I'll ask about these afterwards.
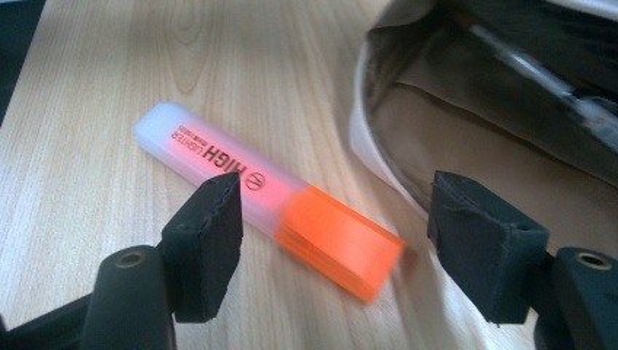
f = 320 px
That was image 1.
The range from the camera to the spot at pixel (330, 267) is 10.7 centimetres.
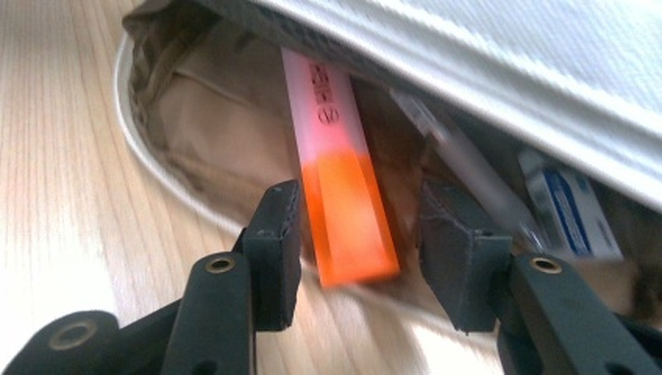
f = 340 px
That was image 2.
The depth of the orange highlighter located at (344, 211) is 9.9 centimetres.
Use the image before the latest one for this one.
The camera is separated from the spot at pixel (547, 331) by 6.1 centimetres.
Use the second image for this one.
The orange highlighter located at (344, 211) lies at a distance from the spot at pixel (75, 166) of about 11.1 centimetres.
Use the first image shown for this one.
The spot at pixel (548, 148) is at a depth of 11.8 centimetres.
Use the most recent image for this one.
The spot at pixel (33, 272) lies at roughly 11.5 centimetres from the camera.
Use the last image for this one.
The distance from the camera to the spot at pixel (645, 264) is 11.9 centimetres.
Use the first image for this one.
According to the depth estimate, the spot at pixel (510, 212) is 7.0 centimetres from the camera.
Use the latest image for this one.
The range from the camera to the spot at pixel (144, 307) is 11.2 centimetres.
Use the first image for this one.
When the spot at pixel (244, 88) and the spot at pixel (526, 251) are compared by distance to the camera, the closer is the spot at pixel (526, 251).
